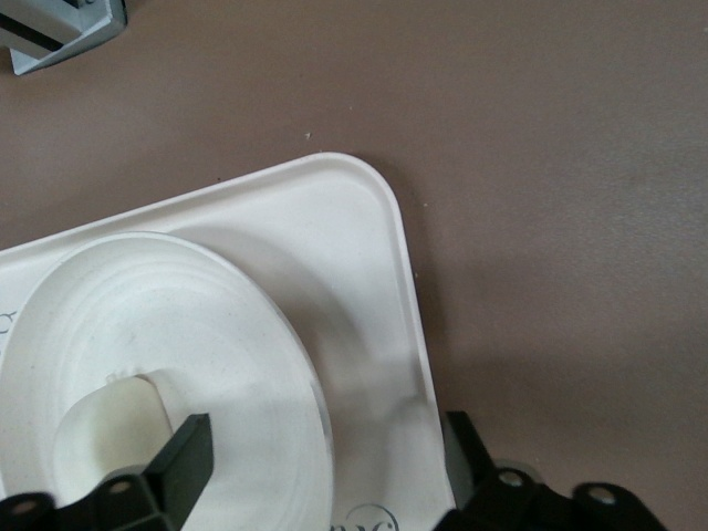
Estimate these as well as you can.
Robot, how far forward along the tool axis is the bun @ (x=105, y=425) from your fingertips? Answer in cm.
2.7 cm.
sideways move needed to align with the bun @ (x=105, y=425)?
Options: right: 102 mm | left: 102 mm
left: 102 mm
